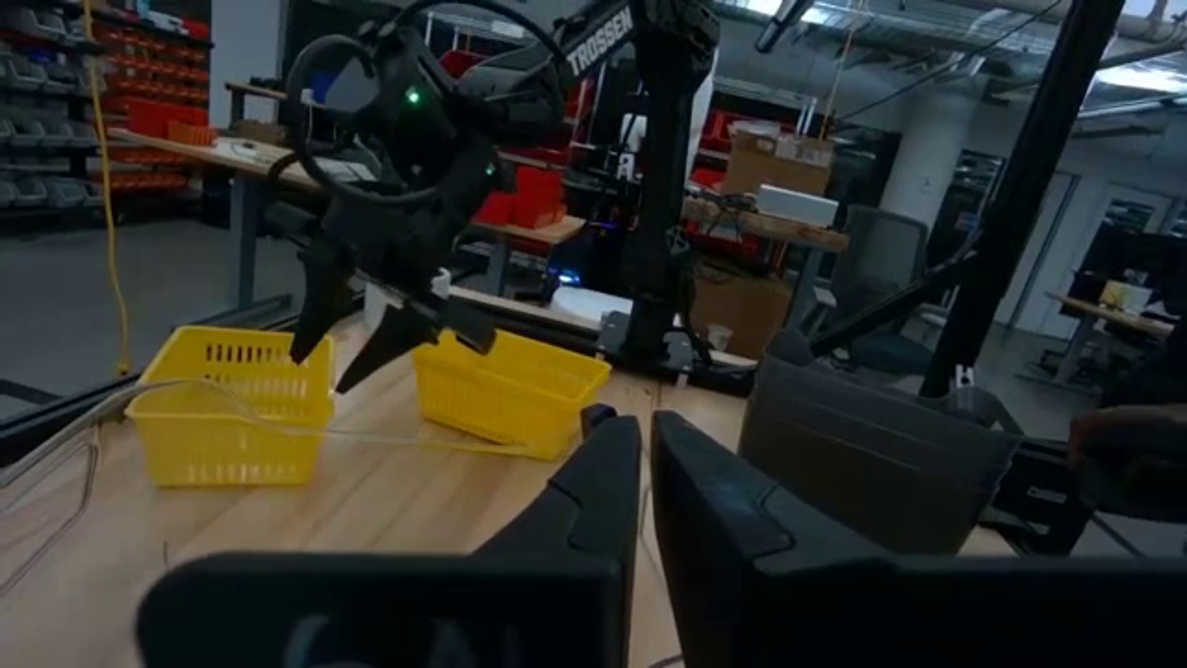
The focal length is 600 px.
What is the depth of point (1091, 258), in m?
4.30
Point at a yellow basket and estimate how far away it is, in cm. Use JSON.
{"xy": [509, 396], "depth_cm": 49.2}
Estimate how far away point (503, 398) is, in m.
0.49
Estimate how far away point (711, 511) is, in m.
0.07
